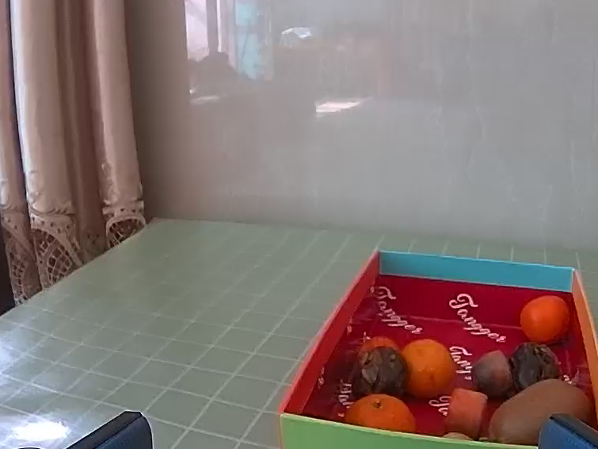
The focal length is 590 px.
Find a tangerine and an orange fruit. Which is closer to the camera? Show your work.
Tangerine: at (389, 412), depth ≈ 31.4 cm
Orange fruit: at (428, 362), depth ≈ 37.3 cm
Compare the depths: 31.4 < 37.3
Closer to the camera: tangerine
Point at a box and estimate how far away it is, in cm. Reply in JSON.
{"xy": [459, 301], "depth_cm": 48.4}
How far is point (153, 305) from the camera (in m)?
0.528
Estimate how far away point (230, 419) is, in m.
0.370
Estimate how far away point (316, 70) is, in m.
0.700
